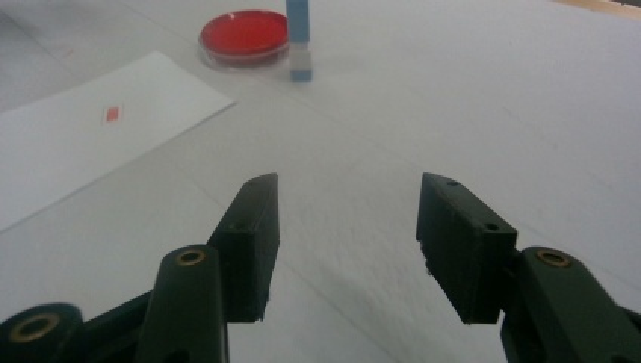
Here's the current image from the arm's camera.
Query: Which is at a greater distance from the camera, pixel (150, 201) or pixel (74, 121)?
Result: pixel (74, 121)
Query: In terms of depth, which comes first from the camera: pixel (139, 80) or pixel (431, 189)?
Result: pixel (431, 189)
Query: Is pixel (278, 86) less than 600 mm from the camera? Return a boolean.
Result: true
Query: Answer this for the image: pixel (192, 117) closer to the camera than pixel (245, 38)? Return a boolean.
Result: true
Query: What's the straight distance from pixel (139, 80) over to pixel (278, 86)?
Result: about 108 mm
